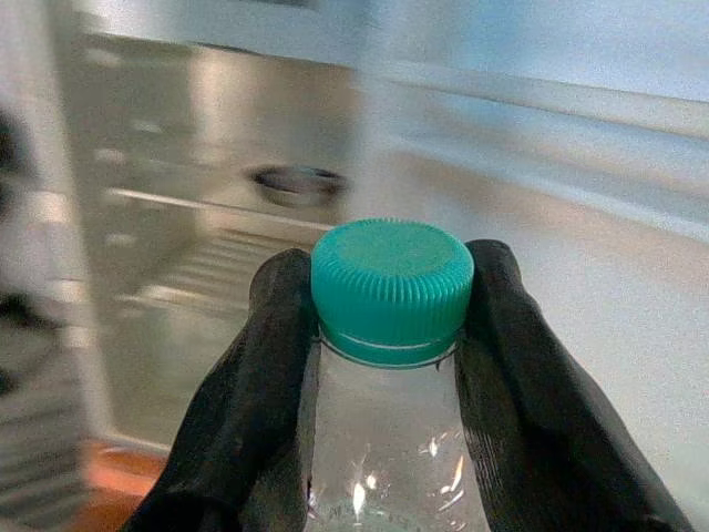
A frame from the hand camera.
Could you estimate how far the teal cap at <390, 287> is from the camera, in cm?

7.2

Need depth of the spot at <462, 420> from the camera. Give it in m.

0.087

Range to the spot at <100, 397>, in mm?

660

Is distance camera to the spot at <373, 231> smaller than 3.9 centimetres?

No.

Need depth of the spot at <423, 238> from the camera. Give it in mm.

87

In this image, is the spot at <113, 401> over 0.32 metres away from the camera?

Yes.

